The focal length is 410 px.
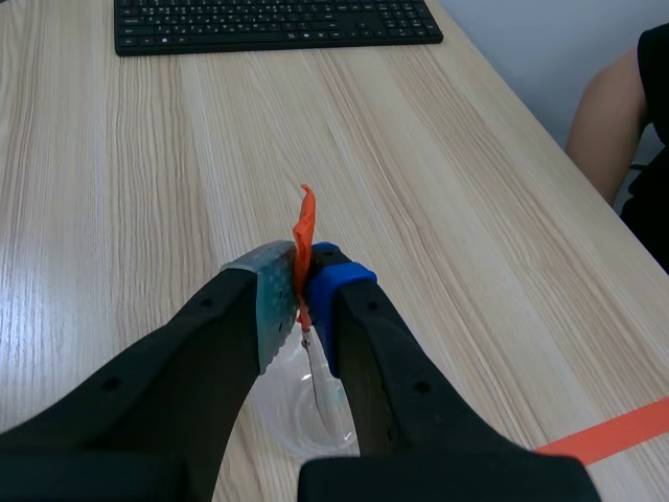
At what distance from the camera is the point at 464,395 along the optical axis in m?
0.297

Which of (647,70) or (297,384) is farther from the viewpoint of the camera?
(647,70)

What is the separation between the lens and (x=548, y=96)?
70.5 centimetres

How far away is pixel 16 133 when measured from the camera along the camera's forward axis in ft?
1.270

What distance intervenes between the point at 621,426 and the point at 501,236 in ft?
0.576

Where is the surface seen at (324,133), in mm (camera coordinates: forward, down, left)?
(435, -123, 18)

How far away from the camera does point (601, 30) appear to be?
60.7 cm

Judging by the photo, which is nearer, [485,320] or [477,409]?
[477,409]

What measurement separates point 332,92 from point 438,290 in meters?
0.269

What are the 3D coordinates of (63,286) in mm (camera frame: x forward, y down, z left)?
(309, 28, 212)

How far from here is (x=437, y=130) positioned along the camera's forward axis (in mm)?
460

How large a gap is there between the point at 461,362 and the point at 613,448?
0.118m

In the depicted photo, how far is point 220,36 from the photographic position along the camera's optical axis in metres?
0.492

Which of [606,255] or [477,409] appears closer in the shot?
[477,409]

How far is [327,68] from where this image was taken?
500 mm

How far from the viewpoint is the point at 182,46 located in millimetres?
479

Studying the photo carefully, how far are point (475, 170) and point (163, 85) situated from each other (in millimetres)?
353
